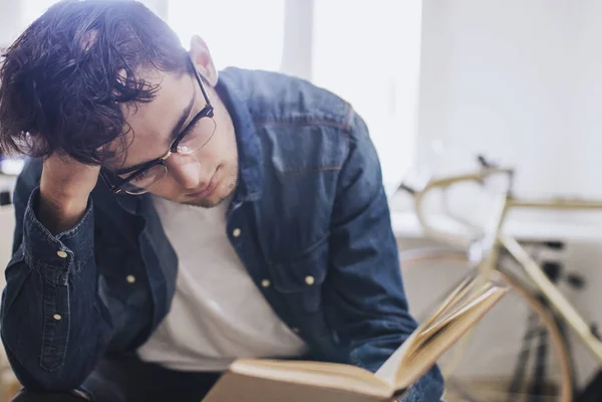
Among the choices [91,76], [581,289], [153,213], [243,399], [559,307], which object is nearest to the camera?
[243,399]

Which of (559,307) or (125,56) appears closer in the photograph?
(125,56)

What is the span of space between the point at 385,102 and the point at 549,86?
0.48 m

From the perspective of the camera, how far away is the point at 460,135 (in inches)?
68.7

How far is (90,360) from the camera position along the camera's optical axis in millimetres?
743

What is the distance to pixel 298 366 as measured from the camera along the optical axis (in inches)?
16.2

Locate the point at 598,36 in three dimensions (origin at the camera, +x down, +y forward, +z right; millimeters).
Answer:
(-451, 1581, 817)

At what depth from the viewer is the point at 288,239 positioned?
80 cm

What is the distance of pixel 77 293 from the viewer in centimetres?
70

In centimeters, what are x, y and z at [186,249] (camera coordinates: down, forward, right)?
(7, 83, -16)

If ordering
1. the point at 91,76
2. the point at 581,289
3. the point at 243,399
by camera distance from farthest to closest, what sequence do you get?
the point at 581,289 > the point at 91,76 > the point at 243,399

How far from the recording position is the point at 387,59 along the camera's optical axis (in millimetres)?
1778

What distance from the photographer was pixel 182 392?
0.84 meters

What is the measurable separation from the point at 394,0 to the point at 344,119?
1089 millimetres

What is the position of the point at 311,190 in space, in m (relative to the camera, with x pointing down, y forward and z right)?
(-0.01, 0.78, 0.01)

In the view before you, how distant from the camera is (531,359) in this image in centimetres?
174

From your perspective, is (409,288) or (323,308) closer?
(323,308)

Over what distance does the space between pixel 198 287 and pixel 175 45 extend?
1.18 ft

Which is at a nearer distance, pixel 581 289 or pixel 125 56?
pixel 125 56

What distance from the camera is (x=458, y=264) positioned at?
5.51 feet

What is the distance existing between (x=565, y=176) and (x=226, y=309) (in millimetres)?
1300

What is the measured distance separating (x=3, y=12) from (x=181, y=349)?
1.23m

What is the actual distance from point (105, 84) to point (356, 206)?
0.37 meters
